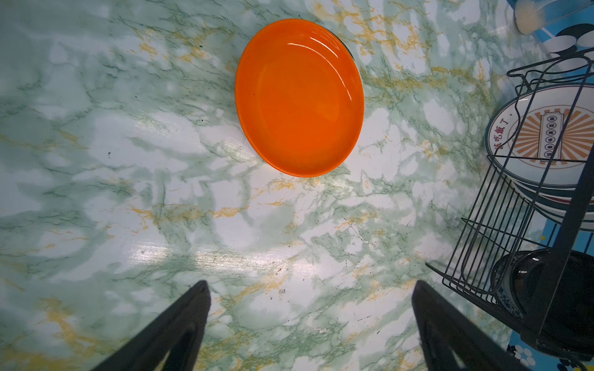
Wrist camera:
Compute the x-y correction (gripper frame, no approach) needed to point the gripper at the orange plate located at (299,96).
left 1 cm; up 5 cm
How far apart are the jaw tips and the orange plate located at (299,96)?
about 20 cm
